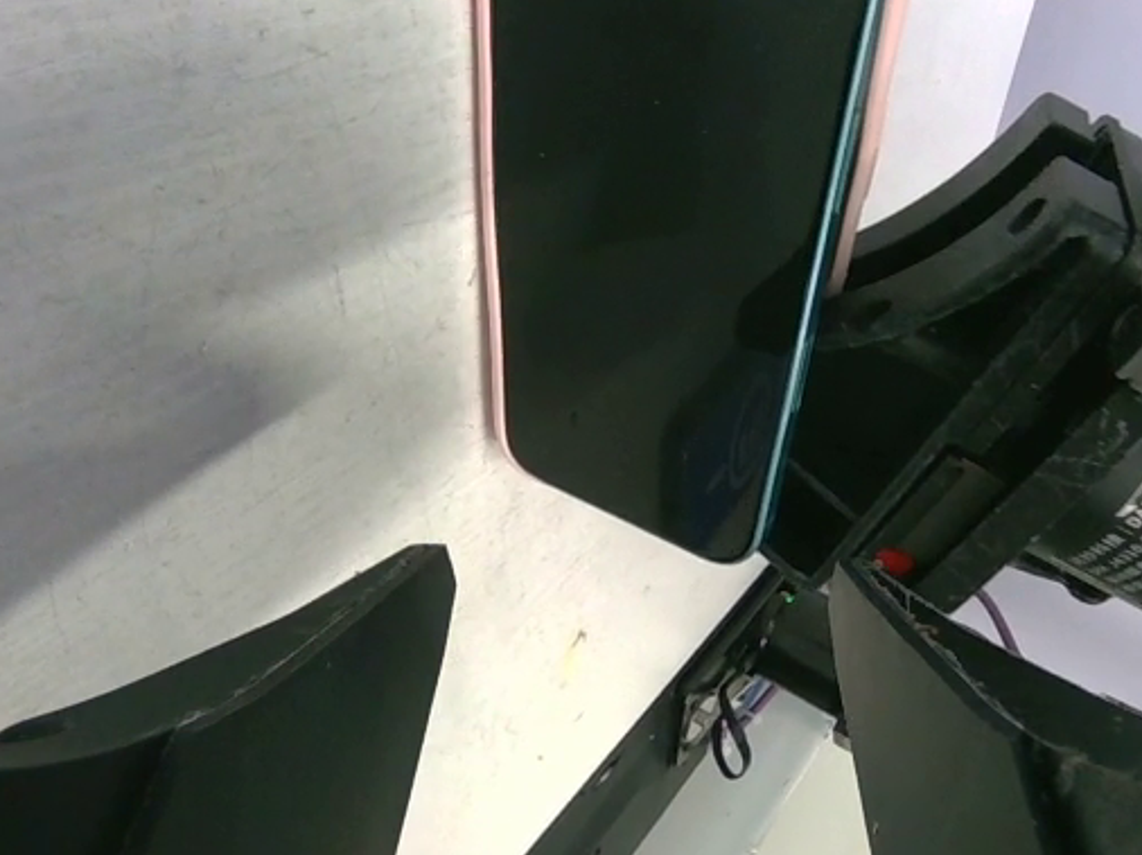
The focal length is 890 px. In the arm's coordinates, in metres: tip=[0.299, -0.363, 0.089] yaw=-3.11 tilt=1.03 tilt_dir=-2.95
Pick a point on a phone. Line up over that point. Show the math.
Phone: at (684, 73)
Where the gripper would land: (339, 425)
Offset right in the picture ≈ 0.053 m
Offset up in the picture ≈ 0.061 m
Picture right, in the arm's axes = (cos(yaw), sin(yaw)) = (cos(-3.11), sin(-3.11)) = (-1.000, -0.032)
Picture up, in the arm's axes = (-sin(yaw), cos(yaw)) = (0.032, -1.000)
Move = offset right × picture right + offset up × picture up = 0.053 × (-1.000, -0.032) + 0.061 × (0.032, -1.000) = (-0.051, -0.063) m
Target = tip + move = (0.299, -0.363) + (-0.051, -0.063) = (0.248, -0.426) m
Distance to move = √((-0.051)² + (-0.063)²) = 0.081 m
Lined up already (within 0.02 m)? 0.081 ≥ 0.02, so no
